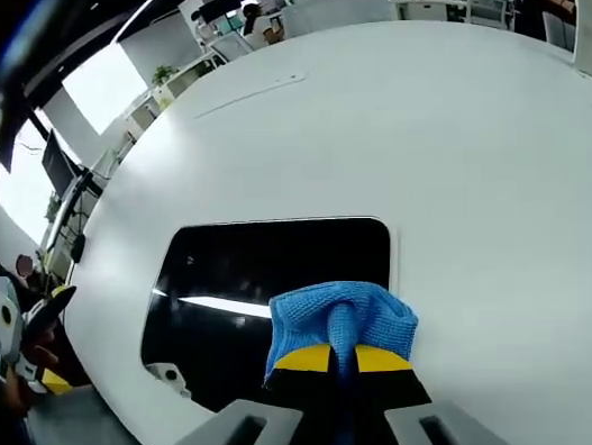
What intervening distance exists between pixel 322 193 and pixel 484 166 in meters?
0.149

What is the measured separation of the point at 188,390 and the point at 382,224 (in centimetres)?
20.3

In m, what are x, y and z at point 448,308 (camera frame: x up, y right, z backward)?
(-0.051, 0.091, -0.114)

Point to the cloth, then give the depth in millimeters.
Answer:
[346, 315], 102 millimeters

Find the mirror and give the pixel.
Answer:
(261, 275)

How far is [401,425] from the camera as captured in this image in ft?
0.141

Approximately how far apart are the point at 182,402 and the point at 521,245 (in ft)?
0.982

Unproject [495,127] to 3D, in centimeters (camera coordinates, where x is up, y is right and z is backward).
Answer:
(11.1, 21.1, -17.3)

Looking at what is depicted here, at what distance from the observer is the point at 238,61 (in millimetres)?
813

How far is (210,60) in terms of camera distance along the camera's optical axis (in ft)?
10.463

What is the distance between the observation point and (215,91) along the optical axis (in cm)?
59.5

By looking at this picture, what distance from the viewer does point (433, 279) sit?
0.128 m

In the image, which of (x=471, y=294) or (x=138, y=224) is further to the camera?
(x=138, y=224)

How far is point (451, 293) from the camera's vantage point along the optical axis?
0.118m

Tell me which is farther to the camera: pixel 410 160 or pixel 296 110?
pixel 296 110

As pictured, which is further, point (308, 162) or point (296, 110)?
point (296, 110)

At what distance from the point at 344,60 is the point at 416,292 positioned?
1.535ft

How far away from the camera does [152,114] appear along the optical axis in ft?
12.114

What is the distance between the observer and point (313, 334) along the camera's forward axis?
10.8 centimetres
